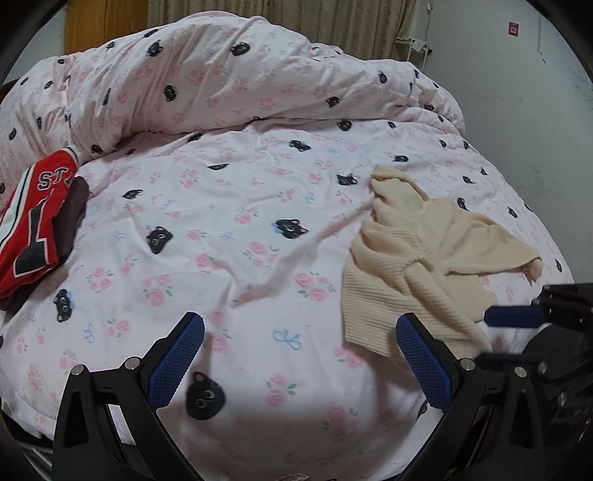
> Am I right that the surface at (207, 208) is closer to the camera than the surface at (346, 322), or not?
Nope.
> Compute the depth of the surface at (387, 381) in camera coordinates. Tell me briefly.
Depth: 13.0 cm.
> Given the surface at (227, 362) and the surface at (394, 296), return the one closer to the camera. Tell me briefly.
The surface at (227, 362), by the look of it.
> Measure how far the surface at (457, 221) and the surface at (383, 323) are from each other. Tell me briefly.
I get 21.7 cm.
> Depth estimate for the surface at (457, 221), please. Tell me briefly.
The camera is 25.3 cm from the surface at (457, 221).
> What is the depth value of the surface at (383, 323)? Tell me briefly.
Close to 13.6 cm.
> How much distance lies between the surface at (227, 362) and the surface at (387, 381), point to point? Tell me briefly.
Approximately 10.8 cm.
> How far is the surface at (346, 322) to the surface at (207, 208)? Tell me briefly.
17.5 cm
